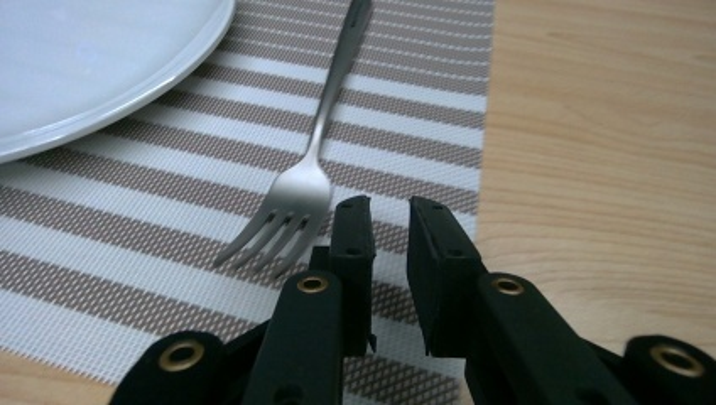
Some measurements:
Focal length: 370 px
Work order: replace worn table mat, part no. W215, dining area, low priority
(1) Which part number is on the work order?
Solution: W215
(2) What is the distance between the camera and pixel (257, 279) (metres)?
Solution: 0.120 metres, roughly.
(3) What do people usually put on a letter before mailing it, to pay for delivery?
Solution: A postage stamp
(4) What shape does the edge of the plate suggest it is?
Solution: Round
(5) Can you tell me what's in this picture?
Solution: A black two-fingered gripper reaches over a metal fork on a grey and white striped mat, with part of a white plate on the left and a light wood-look surface on the right.
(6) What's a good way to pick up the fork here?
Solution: By the handle, not the tines
